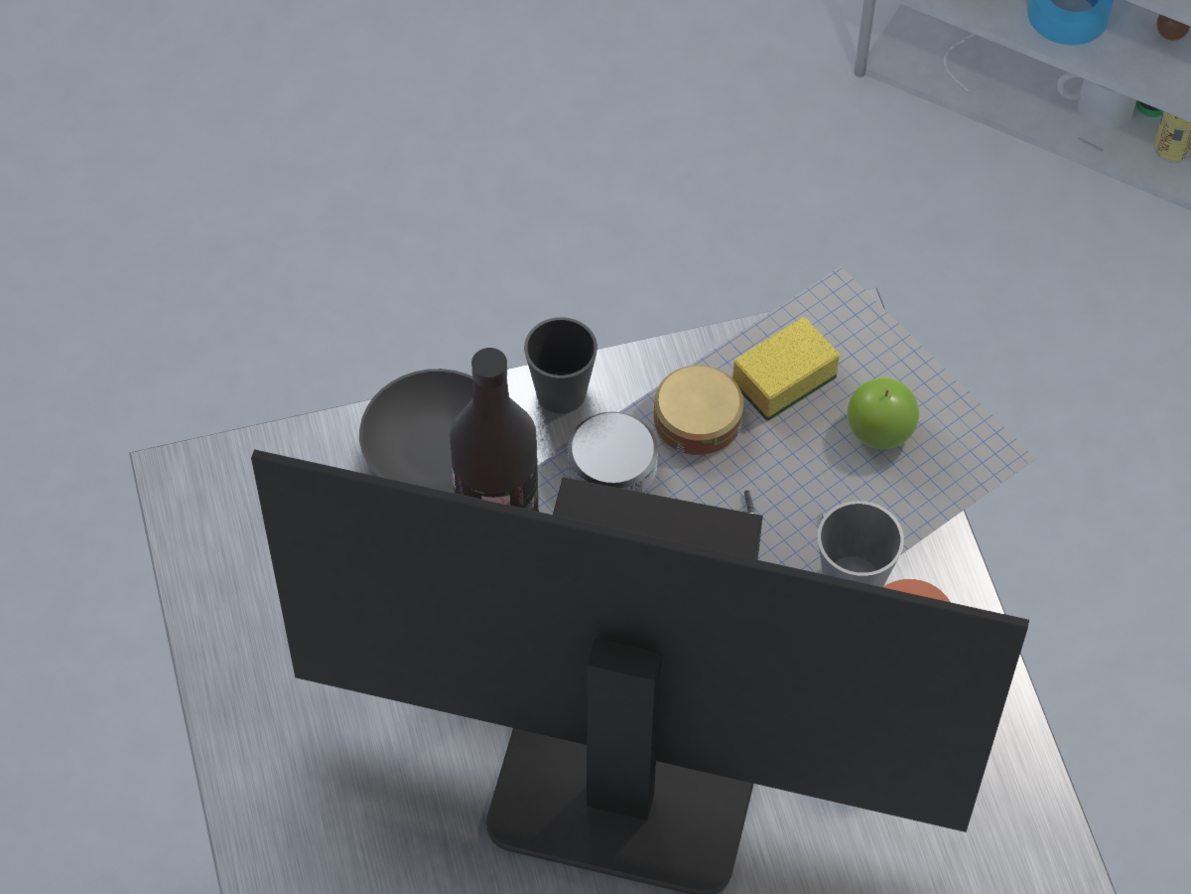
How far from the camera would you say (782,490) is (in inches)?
99.41

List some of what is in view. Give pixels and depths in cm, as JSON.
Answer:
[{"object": "monitor", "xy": [634, 669], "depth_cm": 211.2}, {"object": "can", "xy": [613, 452], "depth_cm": 250.5}]

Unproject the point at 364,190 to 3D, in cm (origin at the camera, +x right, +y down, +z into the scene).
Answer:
(-33.2, -36.9, 384.0)

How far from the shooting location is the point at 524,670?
2.208m

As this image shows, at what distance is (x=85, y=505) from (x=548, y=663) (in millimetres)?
1519

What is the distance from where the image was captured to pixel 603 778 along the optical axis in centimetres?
228.4

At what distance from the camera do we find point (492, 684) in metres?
2.247

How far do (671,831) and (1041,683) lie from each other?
120.8 cm

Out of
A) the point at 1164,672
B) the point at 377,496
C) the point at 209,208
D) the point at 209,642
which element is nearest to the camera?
the point at 377,496

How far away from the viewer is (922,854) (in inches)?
91.75

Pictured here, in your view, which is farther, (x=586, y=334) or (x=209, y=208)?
(x=209, y=208)

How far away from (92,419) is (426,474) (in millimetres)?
1223

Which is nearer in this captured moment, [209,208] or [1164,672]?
[1164,672]

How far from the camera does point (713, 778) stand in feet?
7.734

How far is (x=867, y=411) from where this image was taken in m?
2.505

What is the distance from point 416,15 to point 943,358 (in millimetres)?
971

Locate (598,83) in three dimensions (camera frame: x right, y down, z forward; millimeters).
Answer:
(5, -536, 3945)

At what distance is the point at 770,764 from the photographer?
88.28 inches
